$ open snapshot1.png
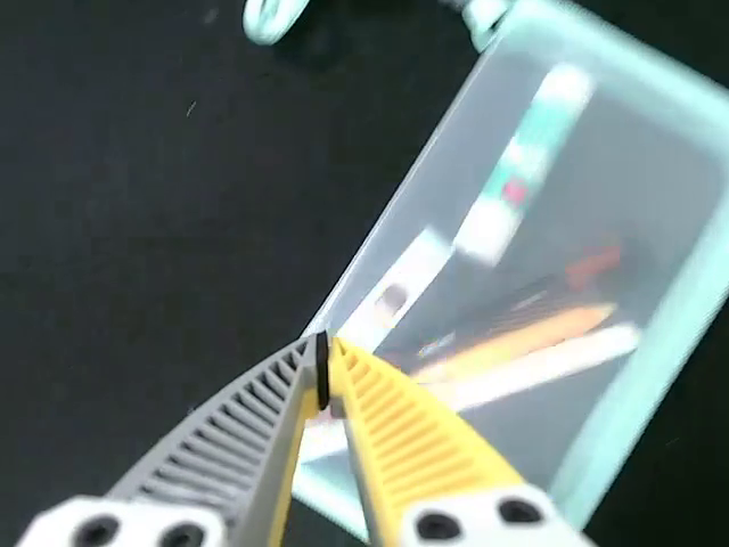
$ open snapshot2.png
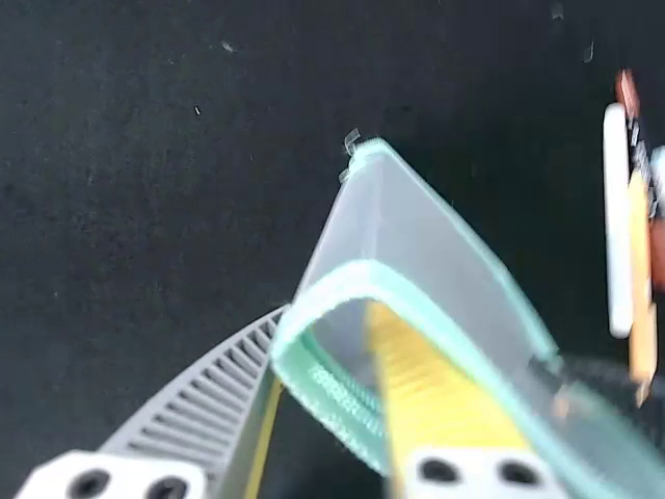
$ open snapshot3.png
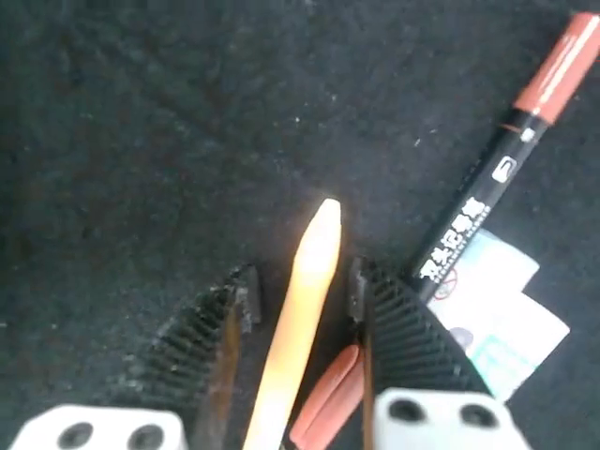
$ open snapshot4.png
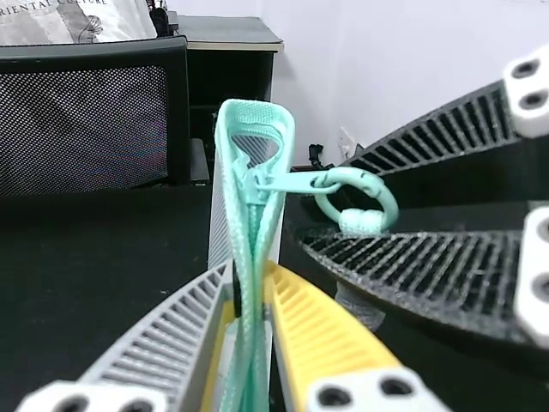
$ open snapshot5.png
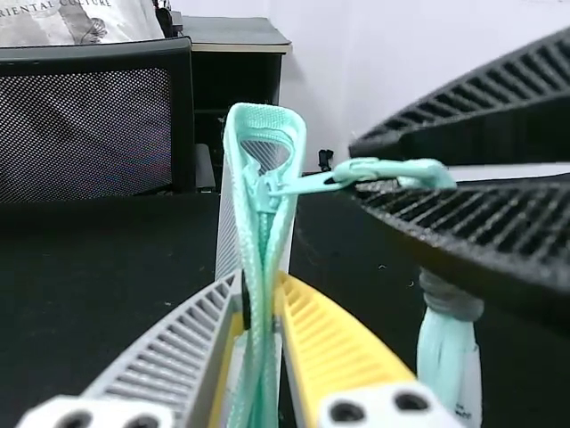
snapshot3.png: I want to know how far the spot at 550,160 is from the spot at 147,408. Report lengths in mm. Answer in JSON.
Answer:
{"estimate_mm": 126}
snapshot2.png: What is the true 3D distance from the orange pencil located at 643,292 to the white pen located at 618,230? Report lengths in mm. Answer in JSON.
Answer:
{"estimate_mm": 41}
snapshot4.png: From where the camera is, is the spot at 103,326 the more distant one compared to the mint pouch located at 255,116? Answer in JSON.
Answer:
{"estimate": true}
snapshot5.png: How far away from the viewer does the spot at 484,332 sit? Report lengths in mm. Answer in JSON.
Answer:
{"estimate_mm": 352}
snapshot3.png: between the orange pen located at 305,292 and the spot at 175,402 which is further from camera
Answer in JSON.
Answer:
{"estimate": "orange pen located at 305,292"}
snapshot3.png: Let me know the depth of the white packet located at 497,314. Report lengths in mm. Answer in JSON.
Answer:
{"estimate_mm": 133}
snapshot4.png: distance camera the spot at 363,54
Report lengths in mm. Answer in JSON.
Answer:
{"estimate_mm": 1465}
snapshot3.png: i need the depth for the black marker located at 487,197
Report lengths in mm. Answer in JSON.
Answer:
{"estimate_mm": 123}
